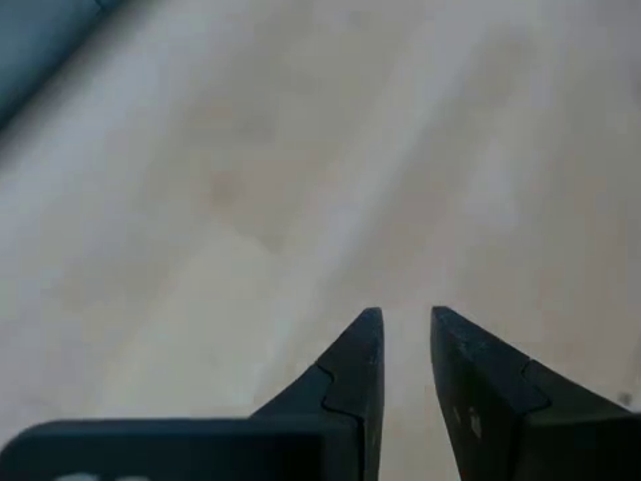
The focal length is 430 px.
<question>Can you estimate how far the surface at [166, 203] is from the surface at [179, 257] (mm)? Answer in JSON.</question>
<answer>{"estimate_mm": 44}</answer>
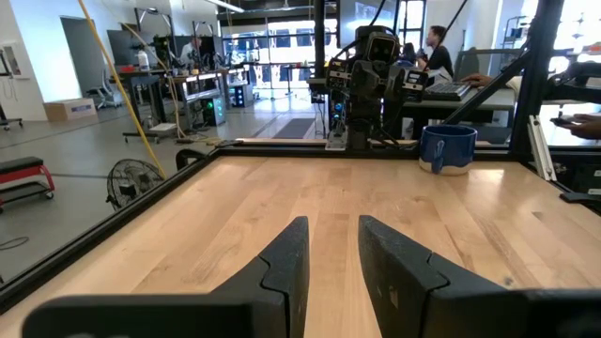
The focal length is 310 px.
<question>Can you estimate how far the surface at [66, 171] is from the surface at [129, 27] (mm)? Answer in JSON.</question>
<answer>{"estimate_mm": 2143}</answer>
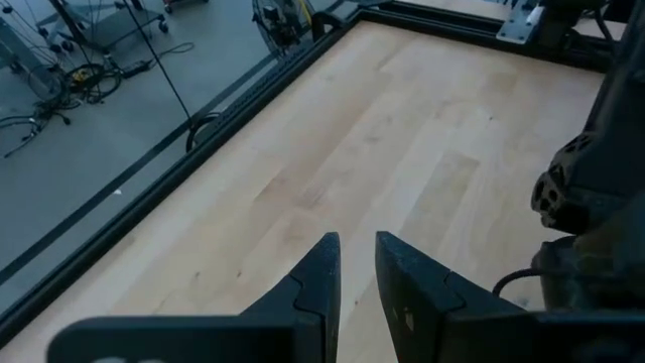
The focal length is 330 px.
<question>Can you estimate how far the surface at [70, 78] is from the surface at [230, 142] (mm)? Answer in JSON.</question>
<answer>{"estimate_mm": 2301}</answer>
